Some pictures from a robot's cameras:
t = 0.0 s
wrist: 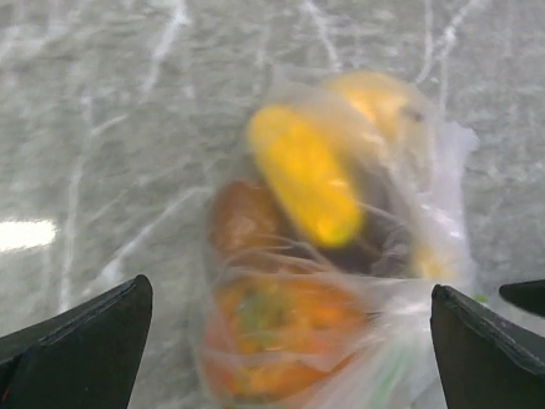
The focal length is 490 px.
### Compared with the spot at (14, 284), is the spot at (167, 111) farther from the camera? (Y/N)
Y

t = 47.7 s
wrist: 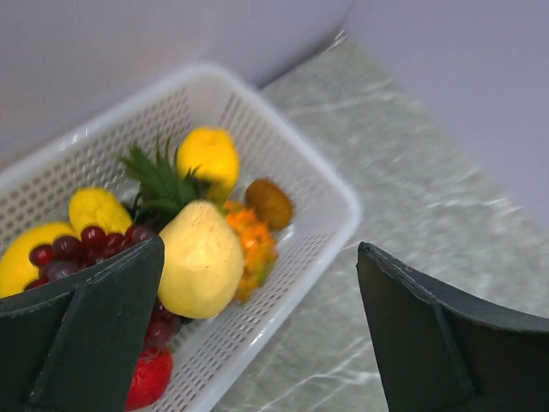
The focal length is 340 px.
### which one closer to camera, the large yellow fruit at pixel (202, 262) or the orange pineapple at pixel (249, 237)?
large yellow fruit

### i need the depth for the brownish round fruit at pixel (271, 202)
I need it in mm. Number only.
400

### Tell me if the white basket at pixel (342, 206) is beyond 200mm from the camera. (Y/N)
Y

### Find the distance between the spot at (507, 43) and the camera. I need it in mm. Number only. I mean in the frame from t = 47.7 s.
484

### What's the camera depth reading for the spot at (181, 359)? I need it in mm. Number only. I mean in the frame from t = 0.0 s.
336

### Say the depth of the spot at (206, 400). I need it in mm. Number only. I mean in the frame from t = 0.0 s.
338

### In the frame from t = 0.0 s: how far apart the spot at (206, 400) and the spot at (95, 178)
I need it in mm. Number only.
170

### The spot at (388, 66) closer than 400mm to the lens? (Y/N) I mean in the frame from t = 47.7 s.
N

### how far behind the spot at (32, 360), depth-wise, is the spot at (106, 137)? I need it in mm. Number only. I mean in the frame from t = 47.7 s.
266

